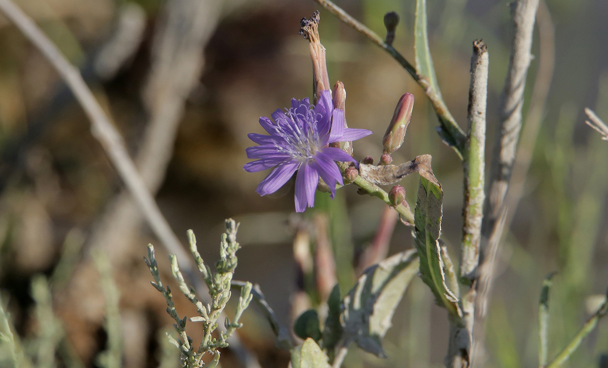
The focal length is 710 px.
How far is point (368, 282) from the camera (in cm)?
23.3
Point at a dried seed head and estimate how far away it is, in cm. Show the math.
Location: (315, 54)
Opposite edges: (311, 17), (318, 100)
Size in pixels = sqrt((318 - 311)^2 + (100 - 17)^2) = 83 px
Physical size: about 2.4 cm
Distance = focal length * physical size / size in pixels = 710 * 2.4 / 83 = 20.5 cm
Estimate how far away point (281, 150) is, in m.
0.20
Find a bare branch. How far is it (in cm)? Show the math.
Location: (475, 163)
Opposite edges: (469, 278), (480, 39)
Size in pixels = sqrt((480 - 469)^2 + (278 - 39)^2) = 239 px
Physical size: about 6.7 cm
Distance = focal length * physical size / size in pixels = 710 * 6.7 / 239 = 19.9 cm
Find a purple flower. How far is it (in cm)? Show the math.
Location: (301, 147)
Opposite edges: (256, 191), (343, 110)
Size in pixels = sqrt((343 - 256)^2 + (191 - 110)^2) = 119 px
Physical size: about 3.4 cm
Distance = focal length * physical size / size in pixels = 710 * 3.4 / 119 = 20.3 cm
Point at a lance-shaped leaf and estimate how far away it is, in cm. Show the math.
Location: (431, 241)
Opposite edges: (422, 170), (452, 315)
Size in pixels = sqrt((452 - 422)^2 + (315 - 170)^2) = 148 px
Physical size: about 4.0 cm
Distance = focal length * physical size / size in pixels = 710 * 4.0 / 148 = 19.2 cm
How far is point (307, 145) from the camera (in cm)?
20.7
